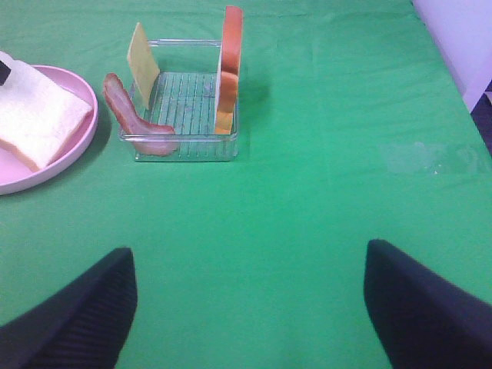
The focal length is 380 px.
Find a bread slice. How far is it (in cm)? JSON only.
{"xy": [229, 59], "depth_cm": 39.9}
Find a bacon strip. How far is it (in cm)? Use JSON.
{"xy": [117, 96], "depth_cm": 42.3}
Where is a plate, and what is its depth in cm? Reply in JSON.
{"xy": [18, 177], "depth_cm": 43.6}
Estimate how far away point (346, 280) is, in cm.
36.7
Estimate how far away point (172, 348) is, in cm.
32.8
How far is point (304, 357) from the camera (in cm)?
32.5
